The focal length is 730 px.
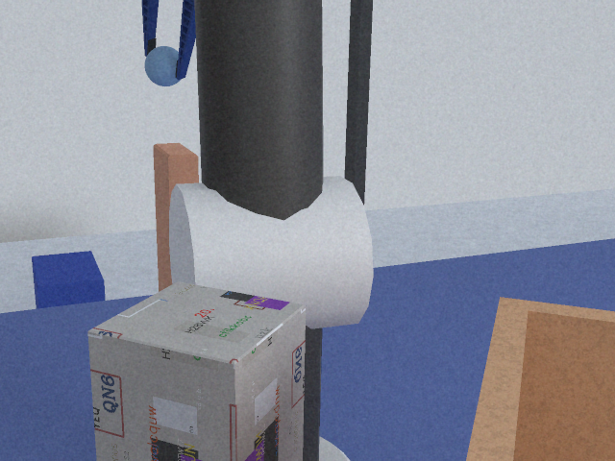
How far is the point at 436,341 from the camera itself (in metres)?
0.780

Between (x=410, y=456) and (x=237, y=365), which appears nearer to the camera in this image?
(x=237, y=365)

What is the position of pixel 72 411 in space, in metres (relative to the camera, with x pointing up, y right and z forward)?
(-0.155, -0.201, 0.629)

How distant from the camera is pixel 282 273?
1.328 ft

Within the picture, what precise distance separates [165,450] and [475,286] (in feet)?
2.260

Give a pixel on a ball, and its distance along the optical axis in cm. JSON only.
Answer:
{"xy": [161, 65], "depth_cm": 76.9}

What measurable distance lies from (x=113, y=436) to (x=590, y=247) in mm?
954

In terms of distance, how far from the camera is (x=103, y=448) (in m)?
0.329

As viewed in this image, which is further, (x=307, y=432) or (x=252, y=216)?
(x=307, y=432)

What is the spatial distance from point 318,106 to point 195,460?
20.8 cm

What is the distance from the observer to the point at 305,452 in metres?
0.459

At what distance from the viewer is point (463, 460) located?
1.867 ft

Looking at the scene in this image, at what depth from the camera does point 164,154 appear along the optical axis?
126.5 cm

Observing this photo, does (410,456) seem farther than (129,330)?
Yes

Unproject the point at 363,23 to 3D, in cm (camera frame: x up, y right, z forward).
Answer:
(62.2, 16.9, 220.0)

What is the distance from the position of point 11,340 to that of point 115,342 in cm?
51.1

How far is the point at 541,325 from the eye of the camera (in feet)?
0.932

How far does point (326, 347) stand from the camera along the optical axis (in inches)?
29.97
